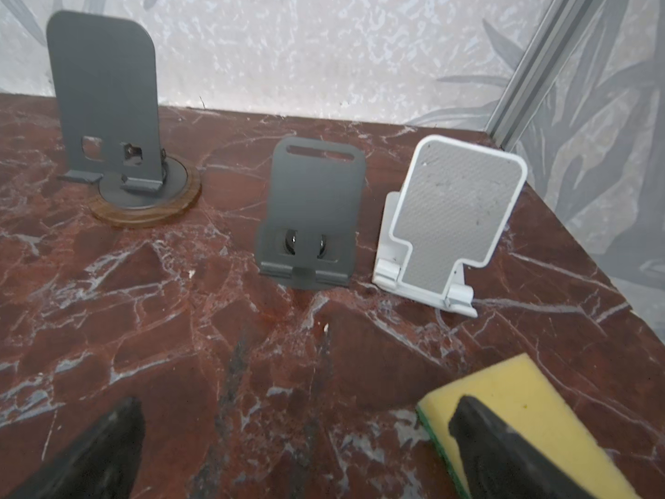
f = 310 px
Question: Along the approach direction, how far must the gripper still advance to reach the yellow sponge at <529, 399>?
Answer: 1.9 inches.

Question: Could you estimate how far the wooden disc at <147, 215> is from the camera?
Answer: 9.9 inches.

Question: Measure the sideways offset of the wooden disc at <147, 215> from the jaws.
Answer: Left: 4.5 inches.

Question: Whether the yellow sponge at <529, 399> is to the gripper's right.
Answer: Yep.

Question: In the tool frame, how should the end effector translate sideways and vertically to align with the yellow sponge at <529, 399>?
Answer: Right: 5.0 inches, down: 2.4 inches.

